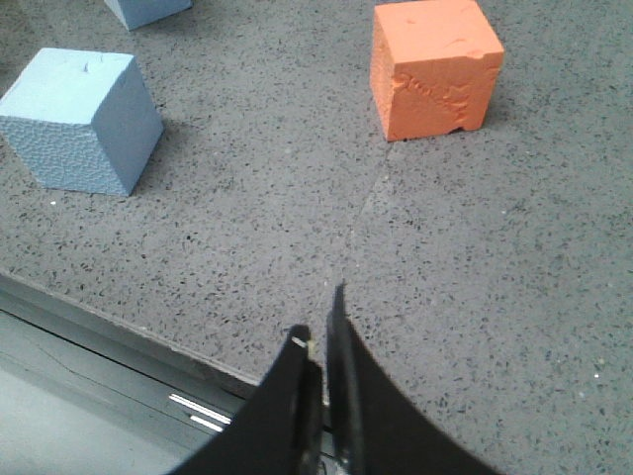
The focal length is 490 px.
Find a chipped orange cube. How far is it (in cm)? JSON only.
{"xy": [438, 49], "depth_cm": 27.5}
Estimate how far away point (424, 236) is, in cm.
27.4
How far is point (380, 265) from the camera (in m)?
0.26
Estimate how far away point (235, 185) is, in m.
0.30
